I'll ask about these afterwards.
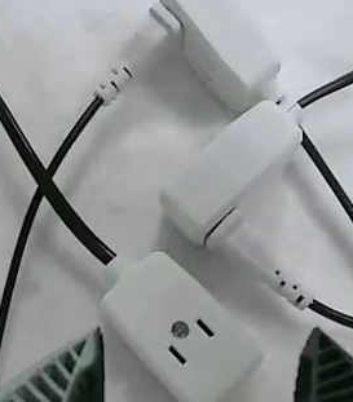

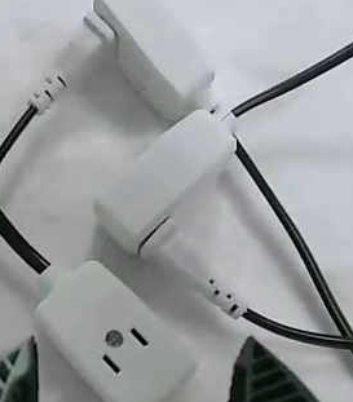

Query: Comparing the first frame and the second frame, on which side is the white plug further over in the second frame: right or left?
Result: Left.
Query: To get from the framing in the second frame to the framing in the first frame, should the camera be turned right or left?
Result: Left.
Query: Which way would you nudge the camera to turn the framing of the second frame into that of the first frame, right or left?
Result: Left.
